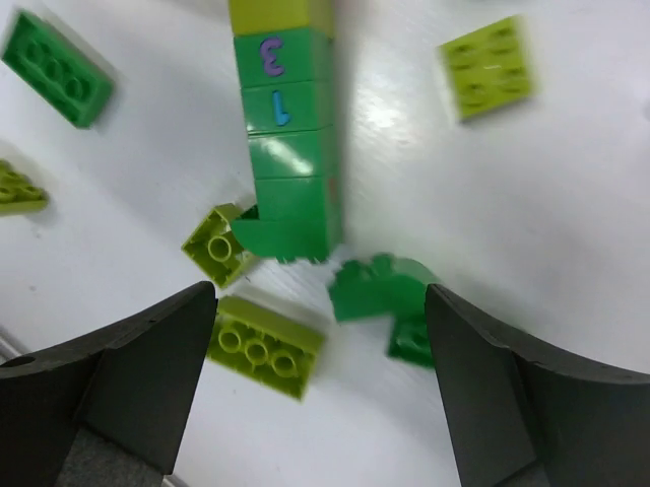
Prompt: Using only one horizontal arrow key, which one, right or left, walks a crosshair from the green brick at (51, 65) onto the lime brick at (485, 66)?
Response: right

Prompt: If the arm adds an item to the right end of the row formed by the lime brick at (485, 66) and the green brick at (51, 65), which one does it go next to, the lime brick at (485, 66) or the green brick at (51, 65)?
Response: the lime brick

